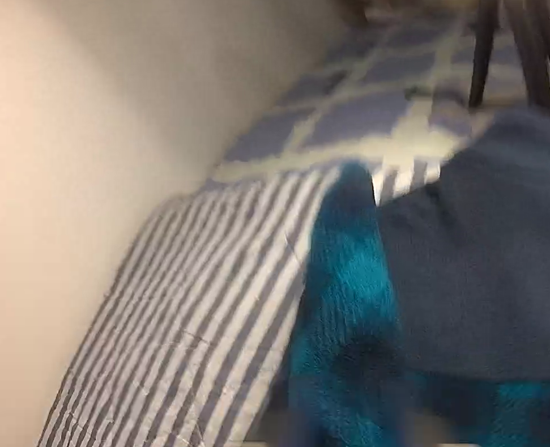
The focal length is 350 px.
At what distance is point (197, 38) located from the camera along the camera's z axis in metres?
0.550

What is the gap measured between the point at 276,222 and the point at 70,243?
0.965ft

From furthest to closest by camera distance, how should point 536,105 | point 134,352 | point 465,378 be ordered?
1. point 134,352
2. point 536,105
3. point 465,378

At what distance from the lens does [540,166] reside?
165 mm

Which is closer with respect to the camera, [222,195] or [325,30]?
[222,195]

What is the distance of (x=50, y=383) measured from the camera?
36.3 centimetres

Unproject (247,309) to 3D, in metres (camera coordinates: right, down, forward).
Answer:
(-0.022, 0.065, 0.263)

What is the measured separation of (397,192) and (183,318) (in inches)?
8.36

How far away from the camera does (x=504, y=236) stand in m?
0.160

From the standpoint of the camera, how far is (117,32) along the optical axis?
45.0 centimetres

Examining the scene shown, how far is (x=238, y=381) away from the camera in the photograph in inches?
8.73

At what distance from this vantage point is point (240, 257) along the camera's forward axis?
0.311m

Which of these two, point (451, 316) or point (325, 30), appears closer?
point (451, 316)

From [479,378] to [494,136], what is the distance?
0.169 metres

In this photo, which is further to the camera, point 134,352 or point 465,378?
point 134,352

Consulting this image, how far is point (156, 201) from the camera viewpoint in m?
0.504

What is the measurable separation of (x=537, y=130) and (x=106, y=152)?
49.6cm

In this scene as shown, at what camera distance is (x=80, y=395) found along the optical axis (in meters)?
0.315

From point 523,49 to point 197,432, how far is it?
14.13 inches

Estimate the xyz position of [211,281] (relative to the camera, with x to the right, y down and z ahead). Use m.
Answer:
(-0.058, 0.051, 0.310)

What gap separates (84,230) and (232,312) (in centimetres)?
28.8

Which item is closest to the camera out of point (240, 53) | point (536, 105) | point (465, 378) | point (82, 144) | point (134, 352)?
point (465, 378)

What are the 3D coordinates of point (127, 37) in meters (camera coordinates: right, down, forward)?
(-0.243, -0.302, 0.463)
